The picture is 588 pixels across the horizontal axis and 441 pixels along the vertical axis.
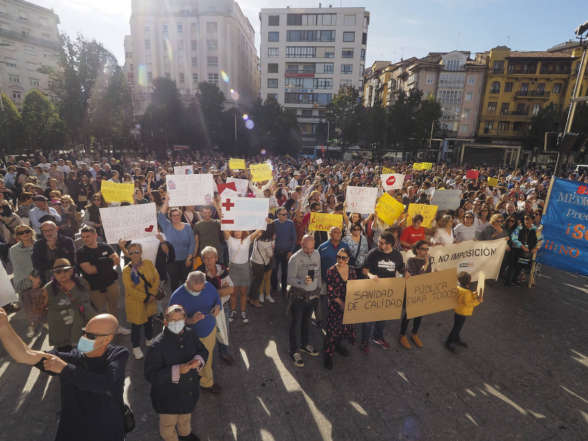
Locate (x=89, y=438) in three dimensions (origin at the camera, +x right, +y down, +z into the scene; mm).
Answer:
(-1655, 1761, 2569)

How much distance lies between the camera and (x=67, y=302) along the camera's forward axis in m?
3.99

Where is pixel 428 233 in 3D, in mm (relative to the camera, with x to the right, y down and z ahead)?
(3059, 298, 7151)

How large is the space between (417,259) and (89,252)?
5.10 m

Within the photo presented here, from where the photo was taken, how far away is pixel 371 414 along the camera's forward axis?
3951 millimetres

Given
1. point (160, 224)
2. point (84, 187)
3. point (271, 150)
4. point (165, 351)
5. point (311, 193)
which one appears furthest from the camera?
point (271, 150)

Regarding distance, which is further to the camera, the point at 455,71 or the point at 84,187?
the point at 455,71

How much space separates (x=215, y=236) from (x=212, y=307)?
2.37m

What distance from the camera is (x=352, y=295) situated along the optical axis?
456 cm

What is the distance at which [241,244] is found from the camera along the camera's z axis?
565cm

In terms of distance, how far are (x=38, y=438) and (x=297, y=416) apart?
285 cm

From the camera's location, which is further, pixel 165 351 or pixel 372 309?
pixel 372 309

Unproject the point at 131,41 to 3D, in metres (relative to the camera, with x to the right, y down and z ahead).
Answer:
(-32.44, -35.89, 63.44)

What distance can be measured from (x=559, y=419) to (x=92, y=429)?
5.21 metres

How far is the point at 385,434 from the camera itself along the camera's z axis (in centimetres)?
368

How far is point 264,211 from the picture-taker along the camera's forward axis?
599cm

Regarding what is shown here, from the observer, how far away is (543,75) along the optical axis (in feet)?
168

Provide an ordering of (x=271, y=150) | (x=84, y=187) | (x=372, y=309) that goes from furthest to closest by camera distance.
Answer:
1. (x=271, y=150)
2. (x=84, y=187)
3. (x=372, y=309)

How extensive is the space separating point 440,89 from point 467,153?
12137 mm

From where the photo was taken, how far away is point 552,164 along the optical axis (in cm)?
4431

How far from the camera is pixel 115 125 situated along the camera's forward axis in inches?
1323

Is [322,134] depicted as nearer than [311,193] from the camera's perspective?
No

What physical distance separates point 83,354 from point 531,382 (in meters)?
5.68
